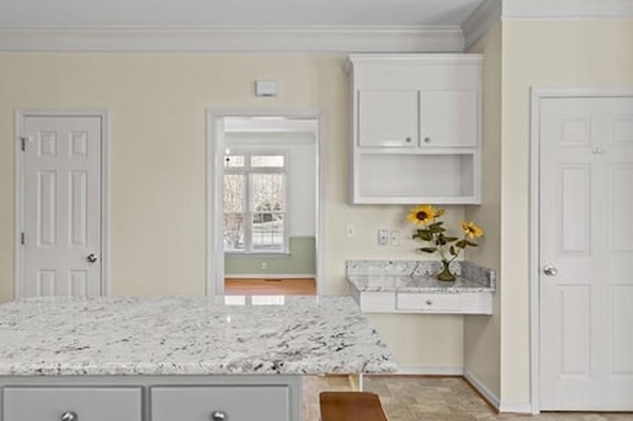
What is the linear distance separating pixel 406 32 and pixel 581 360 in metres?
2.57

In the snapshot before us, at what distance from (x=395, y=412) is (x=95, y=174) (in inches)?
109

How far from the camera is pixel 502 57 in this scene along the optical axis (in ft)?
11.7

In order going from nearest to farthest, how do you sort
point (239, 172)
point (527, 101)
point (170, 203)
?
point (527, 101) < point (170, 203) < point (239, 172)

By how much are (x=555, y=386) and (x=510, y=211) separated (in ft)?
3.76

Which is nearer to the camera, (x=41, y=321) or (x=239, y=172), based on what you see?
(x=41, y=321)

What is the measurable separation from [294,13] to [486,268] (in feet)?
7.27

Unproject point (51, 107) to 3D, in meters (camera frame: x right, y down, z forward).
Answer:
(-2.03, -0.79, 4.10)

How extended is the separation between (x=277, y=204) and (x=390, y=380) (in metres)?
5.98

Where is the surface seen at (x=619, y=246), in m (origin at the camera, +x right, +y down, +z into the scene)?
(1.91, 0.23, 3.57)

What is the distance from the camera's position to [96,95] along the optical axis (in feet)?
13.5

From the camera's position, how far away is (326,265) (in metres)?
4.27

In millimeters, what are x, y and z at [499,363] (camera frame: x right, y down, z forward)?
(1169, 978, 3590)

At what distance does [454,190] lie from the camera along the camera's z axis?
4.26 metres

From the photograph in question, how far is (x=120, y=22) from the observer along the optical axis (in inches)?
155

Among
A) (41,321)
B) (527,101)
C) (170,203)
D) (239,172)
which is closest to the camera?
(41,321)

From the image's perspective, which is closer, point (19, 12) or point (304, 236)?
point (19, 12)

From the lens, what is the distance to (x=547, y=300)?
358 centimetres

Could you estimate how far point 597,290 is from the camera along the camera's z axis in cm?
357

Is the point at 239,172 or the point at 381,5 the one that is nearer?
the point at 381,5

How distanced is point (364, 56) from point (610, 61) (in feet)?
5.15

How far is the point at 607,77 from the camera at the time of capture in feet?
11.7

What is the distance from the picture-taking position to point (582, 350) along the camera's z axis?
358 cm
